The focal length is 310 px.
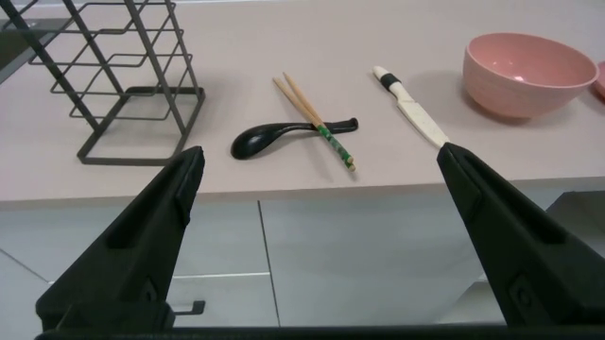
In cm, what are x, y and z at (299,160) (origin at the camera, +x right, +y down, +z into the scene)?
(-0.1, -1.8, 36.6)

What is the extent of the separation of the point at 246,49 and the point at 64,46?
340 mm

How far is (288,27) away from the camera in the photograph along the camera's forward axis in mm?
639

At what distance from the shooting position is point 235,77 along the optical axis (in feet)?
1.637

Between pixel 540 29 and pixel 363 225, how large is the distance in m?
0.608

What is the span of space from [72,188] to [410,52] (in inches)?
21.94

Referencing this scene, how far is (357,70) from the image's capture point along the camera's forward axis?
0.515 meters

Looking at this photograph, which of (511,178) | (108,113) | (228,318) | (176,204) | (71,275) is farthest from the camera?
(228,318)

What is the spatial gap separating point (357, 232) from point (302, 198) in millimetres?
128

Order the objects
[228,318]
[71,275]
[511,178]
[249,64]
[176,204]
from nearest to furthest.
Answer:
[71,275] < [176,204] < [511,178] < [249,64] < [228,318]

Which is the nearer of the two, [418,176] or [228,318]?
[418,176]

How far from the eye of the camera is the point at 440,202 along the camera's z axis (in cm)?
38.5

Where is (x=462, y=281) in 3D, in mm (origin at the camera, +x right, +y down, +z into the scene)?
(307, 201, 584)

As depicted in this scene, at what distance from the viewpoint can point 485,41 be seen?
448 mm

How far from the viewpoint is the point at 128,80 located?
1.606ft

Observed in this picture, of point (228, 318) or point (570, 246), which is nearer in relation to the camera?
point (570, 246)

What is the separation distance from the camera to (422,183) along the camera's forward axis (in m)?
0.340

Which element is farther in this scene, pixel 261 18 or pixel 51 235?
pixel 261 18

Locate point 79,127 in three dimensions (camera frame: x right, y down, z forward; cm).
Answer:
(-29.6, -6.5, 41.6)

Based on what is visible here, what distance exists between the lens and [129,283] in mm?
71

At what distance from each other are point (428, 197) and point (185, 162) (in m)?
0.330

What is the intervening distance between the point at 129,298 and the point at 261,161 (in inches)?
11.68

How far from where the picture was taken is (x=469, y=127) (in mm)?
408
